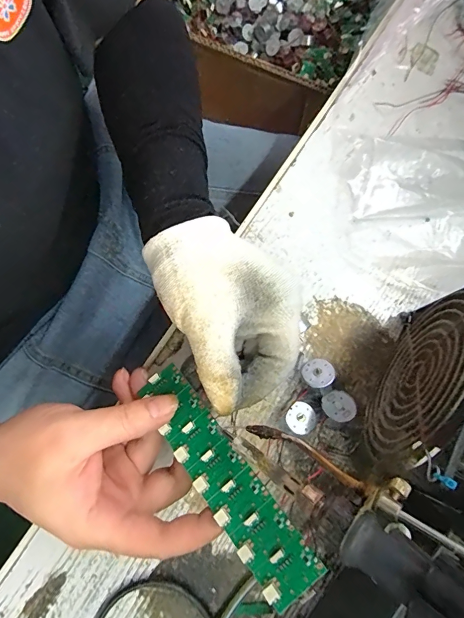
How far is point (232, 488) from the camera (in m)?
0.210
